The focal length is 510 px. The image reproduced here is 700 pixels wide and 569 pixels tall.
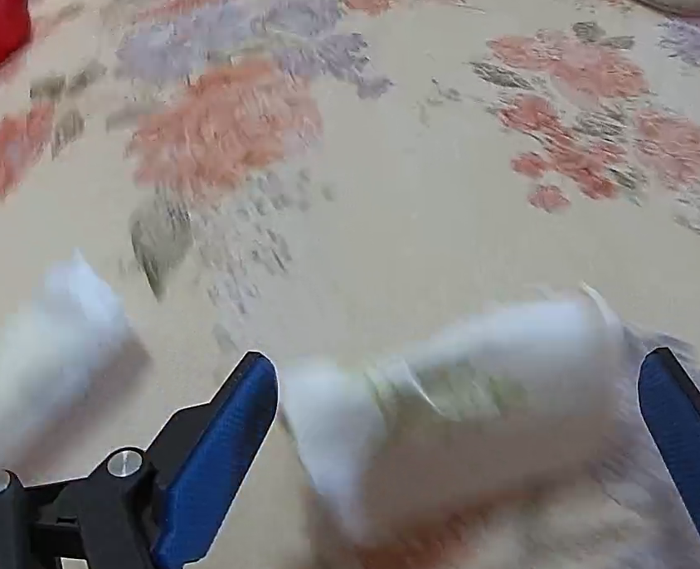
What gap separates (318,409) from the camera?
105mm

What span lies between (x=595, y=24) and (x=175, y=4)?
0.380 metres

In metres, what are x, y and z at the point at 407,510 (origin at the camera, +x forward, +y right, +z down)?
(0.117, 0.012, 0.056)

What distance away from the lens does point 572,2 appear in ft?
1.206

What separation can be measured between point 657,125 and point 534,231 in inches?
4.90

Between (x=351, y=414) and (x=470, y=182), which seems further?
(x=470, y=182)

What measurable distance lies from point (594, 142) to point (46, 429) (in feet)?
0.905

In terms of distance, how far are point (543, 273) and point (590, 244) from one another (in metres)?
0.028

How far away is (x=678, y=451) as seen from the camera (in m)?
0.081

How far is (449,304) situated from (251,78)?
20.3 centimetres

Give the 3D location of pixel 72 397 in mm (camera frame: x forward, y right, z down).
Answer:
(158, -99, 41)

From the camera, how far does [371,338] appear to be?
0.563ft

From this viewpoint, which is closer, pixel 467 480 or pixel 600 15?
pixel 467 480

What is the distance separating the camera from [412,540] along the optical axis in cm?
12.7

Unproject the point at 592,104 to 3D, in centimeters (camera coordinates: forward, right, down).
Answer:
(25.5, 13.7, -10.2)

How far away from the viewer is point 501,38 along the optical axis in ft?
1.041

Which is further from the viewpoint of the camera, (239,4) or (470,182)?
(239,4)

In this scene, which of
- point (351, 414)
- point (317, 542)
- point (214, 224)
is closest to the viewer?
point (351, 414)

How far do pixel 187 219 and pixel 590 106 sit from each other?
22.3cm

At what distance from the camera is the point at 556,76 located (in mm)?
279

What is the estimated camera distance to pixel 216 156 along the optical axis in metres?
0.246

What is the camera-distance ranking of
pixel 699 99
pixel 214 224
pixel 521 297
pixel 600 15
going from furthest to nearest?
pixel 600 15 → pixel 699 99 → pixel 214 224 → pixel 521 297

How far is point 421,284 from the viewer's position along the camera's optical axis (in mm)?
184
